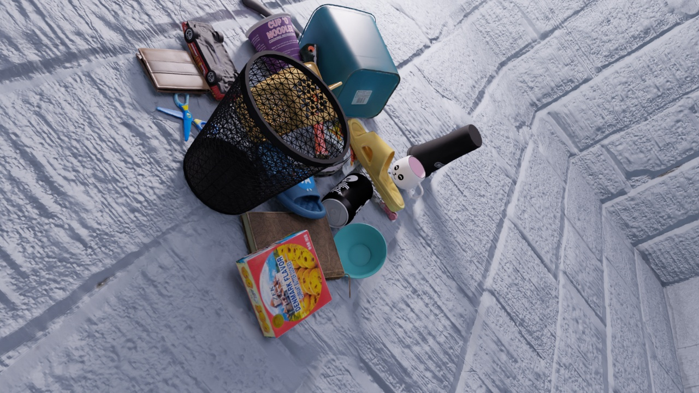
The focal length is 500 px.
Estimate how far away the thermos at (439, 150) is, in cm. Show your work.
Edges: (419, 161), (477, 129)
Actual size across the line of sight ~ 19.5 cm
Apparent size = sqrt((477 - 419)**2 + (161 - 129)**2) = 66 px
Distance from the camera = focal length * actual size / apparent size = 500 * 19.5 / 66 = 147.7 cm
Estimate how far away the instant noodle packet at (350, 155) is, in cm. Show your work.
Edges: (357, 119), (323, 176)
Actual size across the line of sight ~ 17.4 cm
Apparent size = sqrt((357 - 323)**2 + (176 - 119)**2) = 66 px
Distance from the camera = focal length * actual size / apparent size = 500 * 17.4 / 66 = 131.8 cm
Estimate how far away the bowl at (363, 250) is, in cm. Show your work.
Edges: (360, 222), (360, 278)
Actual size across the line of sight ~ 12.1 cm
Apparent size = 278 - 222 = 56 px
Distance from the camera = focal length * actual size / apparent size = 500 * 12.1 / 56 = 108.0 cm
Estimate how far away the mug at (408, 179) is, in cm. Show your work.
Edges: (410, 155), (410, 197)
Actual size across the line of sight ~ 11.8 cm
Apparent size = 197 - 155 = 42 px
Distance from the camera = focal length * actual size / apparent size = 500 * 11.8 / 42 = 140.5 cm
